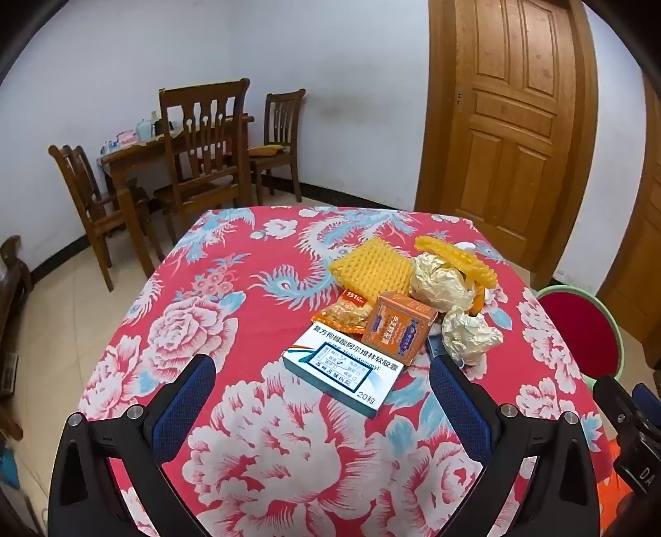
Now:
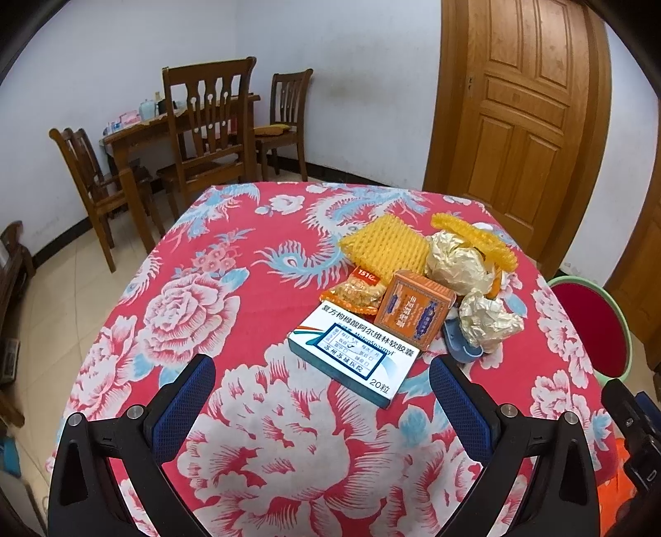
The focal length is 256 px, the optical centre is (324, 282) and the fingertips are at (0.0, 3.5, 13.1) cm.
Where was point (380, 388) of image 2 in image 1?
[366, 400]
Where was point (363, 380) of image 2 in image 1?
[351, 393]
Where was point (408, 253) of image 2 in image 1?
[394, 275]
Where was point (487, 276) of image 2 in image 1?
[467, 294]
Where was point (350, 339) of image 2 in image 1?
[339, 356]
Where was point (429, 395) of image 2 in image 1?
[414, 406]
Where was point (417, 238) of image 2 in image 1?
[403, 260]
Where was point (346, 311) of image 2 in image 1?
[335, 331]
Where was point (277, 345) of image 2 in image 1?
[273, 363]
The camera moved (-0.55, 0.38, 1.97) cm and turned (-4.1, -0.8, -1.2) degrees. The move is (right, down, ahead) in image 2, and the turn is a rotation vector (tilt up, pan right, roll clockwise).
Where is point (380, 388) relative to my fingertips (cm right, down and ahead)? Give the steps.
In image 1: (366, 400)
Lens distortion: small
With the camera's turn undone = (366, 400) rotated by (4.1, 0.8, 1.2) degrees = (366, 380)
Disparity in x = 366 - 380 = -14 px
Pixels from centre = 366 - 324 = 42 px
Depth = (focal length * move right - pixels from centre * move ahead) / disparity = (256 * (-0.55) - 42 * 1.97) / (-14) = (-140.8 - 82.74) / (-14) = -223.54 / (-14) = 16.0 cm
Right of the camera ≈ 3.8 cm
Down from the camera ≈ 7.2 cm
Offset = (right, down, depth) - fingertips = (3.8, 7.2, 16.0) - (0.0, 3.5, 13.1) = (3.8, 3.7, 2.9) cm
Between the fingers? no
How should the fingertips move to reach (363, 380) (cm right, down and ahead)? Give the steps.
In image 1: (351, 393)
Lens distortion: too large to triangulate
Estimated depth ≈ 16.3 cm
Right of the camera ≈ 2.6 cm
Down from the camera ≈ 6.6 cm
Offset = (right, down, depth) - fingertips = (2.6, 6.6, 16.3) - (0.0, 3.5, 13.1) = (2.6, 3.1, 3.2) cm
Between the fingers? no
